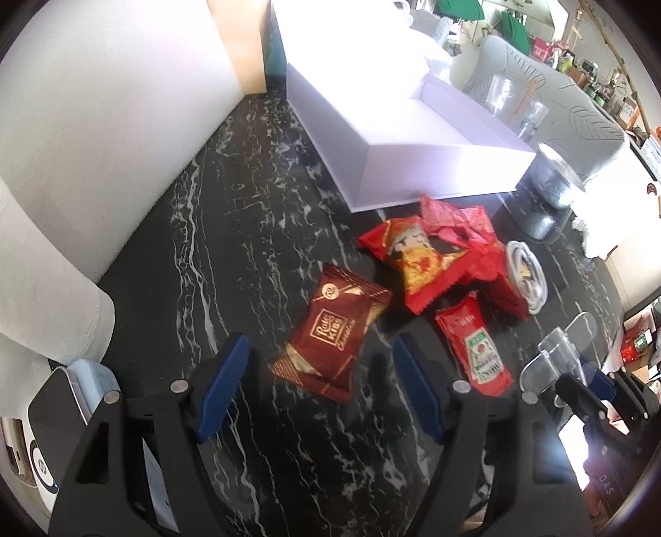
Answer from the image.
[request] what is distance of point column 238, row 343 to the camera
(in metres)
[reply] ~0.101 m
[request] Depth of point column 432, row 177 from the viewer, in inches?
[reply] ~7.0 in
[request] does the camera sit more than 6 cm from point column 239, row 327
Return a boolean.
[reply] true
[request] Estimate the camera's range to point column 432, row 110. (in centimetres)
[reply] ~31.1 cm
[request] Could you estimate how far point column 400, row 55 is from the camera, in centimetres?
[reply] ~27.1 cm
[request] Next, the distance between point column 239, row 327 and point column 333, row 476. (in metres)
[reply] ~0.099 m
